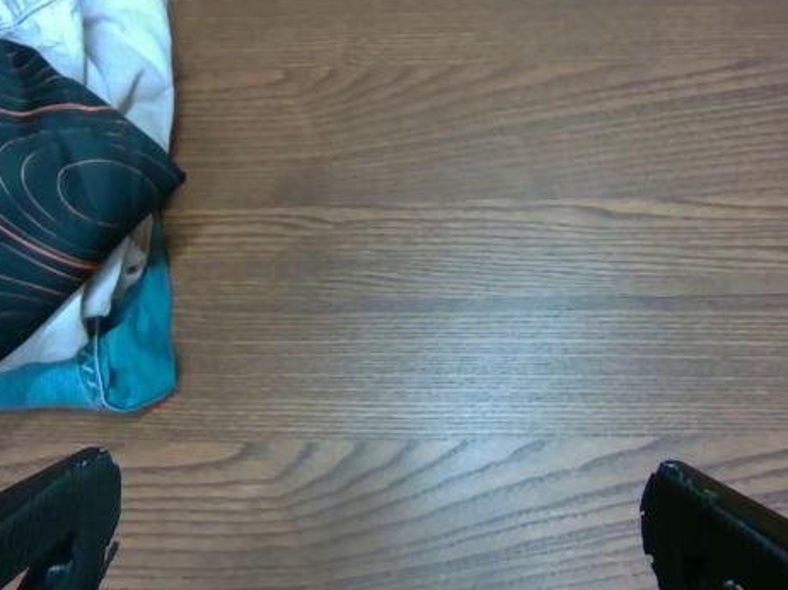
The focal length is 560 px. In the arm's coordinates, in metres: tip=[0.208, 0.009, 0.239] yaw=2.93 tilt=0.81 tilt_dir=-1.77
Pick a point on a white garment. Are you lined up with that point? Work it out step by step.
White garment: pixel (120, 58)
Where the gripper would land if it went straight down: (387, 488)
Gap right in the picture ~ -0.180 m
Gap up in the picture ~ 0.265 m
Picture right, in the arm's axes = (cos(yaw), sin(yaw)) = (cos(2.93), sin(2.93)) = (-0.978, 0.210)
Picture up, in the arm's axes = (-sin(yaw), cos(yaw)) = (-0.210, -0.978)
Move = gap right * picture right + gap up * picture up = -0.180 * (-0.978, 0.210) + 0.265 * (-0.210, -0.978) = (0.120, -0.297) m
Goal = tip + move = (0.208, 0.009) + (0.120, -0.297) = (0.328, -0.288) m
Distance to move = sqrt(0.120**2 + (-0.297)**2) = 0.320 m
Lined up (within 0.02 m)? 0.320 >= 0.02, so no
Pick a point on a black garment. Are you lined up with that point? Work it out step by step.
Black garment: pixel (2, 178)
Where the gripper would land if it went straight down: (387, 488)
Gap right in the picture ~ -0.182 m
Gap up in the picture ~ 0.135 m
Picture right, in the arm's axes = (cos(yaw), sin(yaw)) = (cos(2.93), sin(2.93)) = (-0.978, 0.210)
Picture up, in the arm's axes = (-sin(yaw), cos(yaw)) = (-0.210, -0.978)
Move = gap right * picture right + gap up * picture up = -0.182 * (-0.978, 0.210) + 0.135 * (-0.210, -0.978) = (0.150, -0.170) m
Goal = tip + move = (0.208, 0.009) + (0.150, -0.170) = (0.358, -0.161) m
Distance to move = sqrt(0.150**2 + (-0.170)**2) = 0.227 m
Lined up (within 0.02 m)? 0.227 >= 0.02, so no
